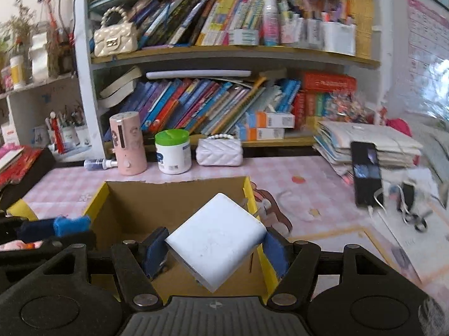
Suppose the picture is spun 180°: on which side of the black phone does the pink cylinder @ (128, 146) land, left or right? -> right
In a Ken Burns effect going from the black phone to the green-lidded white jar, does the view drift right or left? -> left
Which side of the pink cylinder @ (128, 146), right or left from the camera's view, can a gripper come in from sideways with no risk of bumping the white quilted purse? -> left
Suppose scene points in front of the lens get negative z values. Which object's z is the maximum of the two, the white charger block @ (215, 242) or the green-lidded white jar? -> the white charger block
